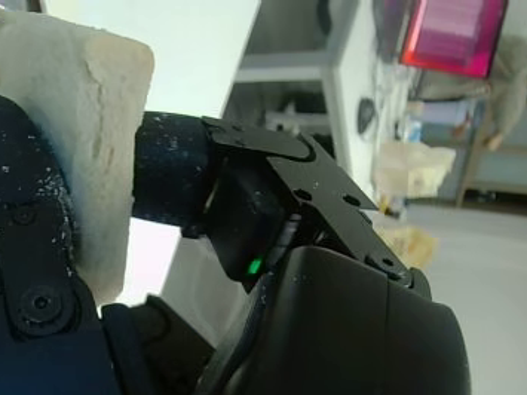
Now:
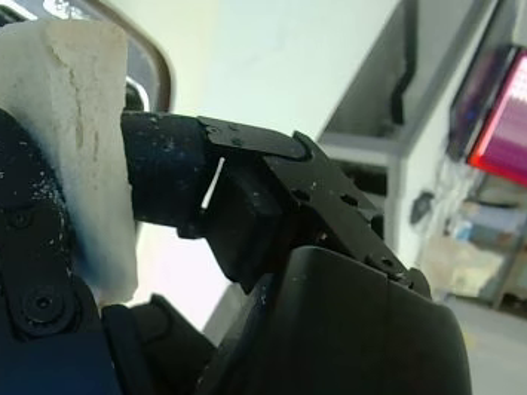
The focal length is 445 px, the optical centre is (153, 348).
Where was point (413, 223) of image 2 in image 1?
[361, 132]
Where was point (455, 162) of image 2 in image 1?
[388, 63]
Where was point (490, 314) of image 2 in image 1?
[454, 212]
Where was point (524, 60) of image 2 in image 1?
out of view
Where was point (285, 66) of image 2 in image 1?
out of view
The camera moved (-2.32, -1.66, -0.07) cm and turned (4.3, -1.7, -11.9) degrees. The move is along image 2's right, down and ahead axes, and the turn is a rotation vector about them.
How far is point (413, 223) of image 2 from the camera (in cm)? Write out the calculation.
Same point in image 1: (361, 132)
Lens distortion: small
With the camera's turn undone = (361, 132) rotated by (-4.3, 1.7, 11.9) degrees = (407, 216)
Shift in y = 216 - 223 = -7 px, too small to triangulate
Depth by eye ≈ 118.9 cm
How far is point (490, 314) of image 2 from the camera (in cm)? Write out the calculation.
Same point in image 1: (454, 212)
Lens distortion: small
With the camera's turn undone = (454, 212) rotated by (-4.3, 1.7, 11.9) degrees = (487, 311)
Shift in x = 487 - 490 = -3 px, too small to triangulate
Depth by eye ≈ 462.8 cm
